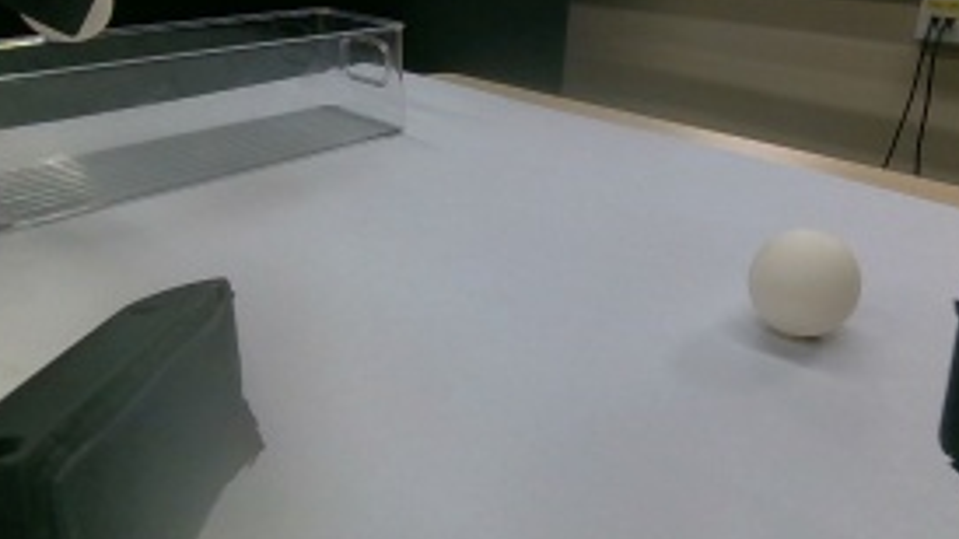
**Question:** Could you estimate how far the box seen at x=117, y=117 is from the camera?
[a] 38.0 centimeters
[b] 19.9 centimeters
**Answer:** a

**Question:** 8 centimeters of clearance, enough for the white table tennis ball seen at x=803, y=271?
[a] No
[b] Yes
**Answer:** b

